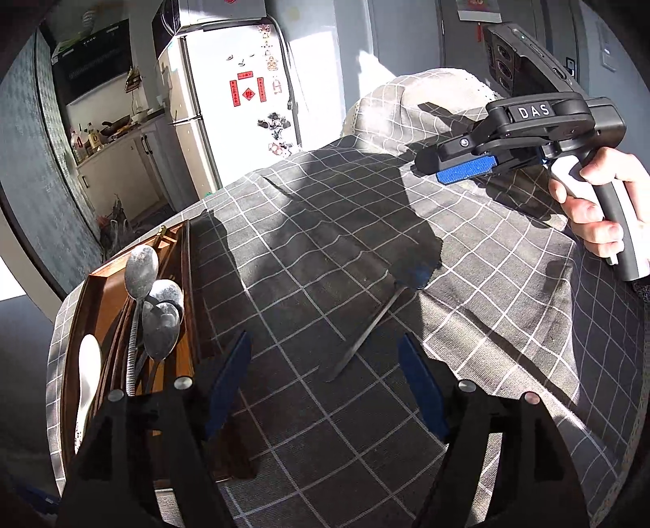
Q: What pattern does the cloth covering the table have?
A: White grid lines on grey
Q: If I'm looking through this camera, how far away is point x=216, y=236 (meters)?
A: 0.282
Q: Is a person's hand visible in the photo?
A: Yes, a hand is holding a gripper device on the right side.
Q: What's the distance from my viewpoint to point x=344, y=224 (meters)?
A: 0.265
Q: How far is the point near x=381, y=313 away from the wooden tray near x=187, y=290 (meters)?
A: 0.155
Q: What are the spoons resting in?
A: A brown wooden tray
